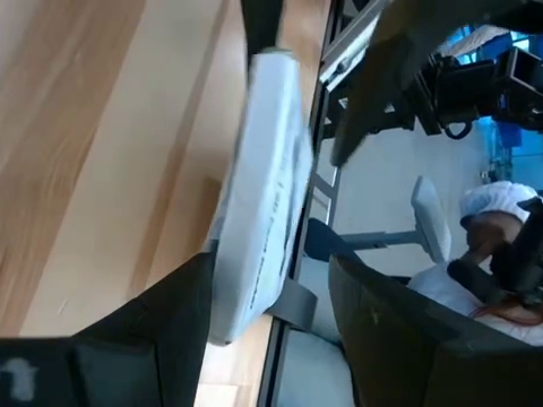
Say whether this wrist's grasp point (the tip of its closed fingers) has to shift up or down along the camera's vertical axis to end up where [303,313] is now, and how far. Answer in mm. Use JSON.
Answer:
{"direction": "down", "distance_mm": 50}

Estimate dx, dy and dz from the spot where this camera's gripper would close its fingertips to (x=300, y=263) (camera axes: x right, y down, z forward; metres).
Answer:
(0.018, 0.021, 0.141)

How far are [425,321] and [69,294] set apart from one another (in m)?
0.12

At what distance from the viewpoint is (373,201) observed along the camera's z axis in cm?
186.8

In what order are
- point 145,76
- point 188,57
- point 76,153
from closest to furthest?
point 76,153, point 145,76, point 188,57

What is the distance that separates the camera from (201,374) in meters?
0.17

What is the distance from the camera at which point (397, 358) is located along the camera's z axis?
72 mm

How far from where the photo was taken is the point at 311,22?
0.911 ft

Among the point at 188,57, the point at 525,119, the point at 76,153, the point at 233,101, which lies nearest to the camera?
the point at 76,153

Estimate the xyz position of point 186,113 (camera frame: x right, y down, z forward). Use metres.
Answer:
(-0.041, -0.043, 0.173)

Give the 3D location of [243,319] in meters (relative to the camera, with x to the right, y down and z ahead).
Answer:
(-0.008, 0.033, 0.103)

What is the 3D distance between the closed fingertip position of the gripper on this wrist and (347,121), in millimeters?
67

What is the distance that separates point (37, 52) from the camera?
0.12 metres

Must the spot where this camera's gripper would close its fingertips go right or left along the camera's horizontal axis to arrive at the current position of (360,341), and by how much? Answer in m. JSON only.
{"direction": "right", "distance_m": 0.020}

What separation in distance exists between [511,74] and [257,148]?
0.43m

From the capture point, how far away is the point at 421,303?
7.5 centimetres

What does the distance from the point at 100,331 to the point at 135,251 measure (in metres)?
0.09

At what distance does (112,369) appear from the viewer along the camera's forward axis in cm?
4.0

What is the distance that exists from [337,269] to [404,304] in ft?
0.09

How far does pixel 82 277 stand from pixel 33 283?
1.7cm

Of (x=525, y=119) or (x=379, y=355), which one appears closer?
(x=379, y=355)

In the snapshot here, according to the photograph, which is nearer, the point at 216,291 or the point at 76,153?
the point at 216,291

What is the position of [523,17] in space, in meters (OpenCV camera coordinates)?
(0.107, -0.080, 0.166)

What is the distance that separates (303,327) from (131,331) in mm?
190

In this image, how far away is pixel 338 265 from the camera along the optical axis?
99 millimetres

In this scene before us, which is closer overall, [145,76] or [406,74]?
[406,74]

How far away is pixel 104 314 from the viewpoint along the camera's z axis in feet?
0.44
